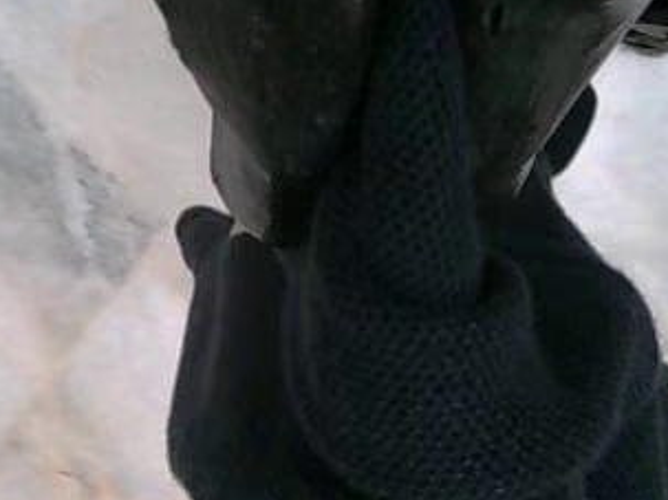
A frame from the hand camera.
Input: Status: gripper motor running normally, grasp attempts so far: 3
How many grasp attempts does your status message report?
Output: 3 attempts
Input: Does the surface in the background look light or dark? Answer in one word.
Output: Light
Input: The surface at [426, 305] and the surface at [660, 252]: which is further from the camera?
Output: I'd go with the surface at [660, 252].
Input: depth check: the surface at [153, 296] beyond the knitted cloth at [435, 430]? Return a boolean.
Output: true
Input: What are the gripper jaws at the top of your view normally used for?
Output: Grasping and holding objects.
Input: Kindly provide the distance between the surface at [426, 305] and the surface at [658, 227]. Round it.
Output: I'd say 83 cm.
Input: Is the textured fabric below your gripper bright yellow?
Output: No, it is dark, nearly black.
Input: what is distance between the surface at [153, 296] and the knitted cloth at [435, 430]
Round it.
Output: They're about 80 cm apart.
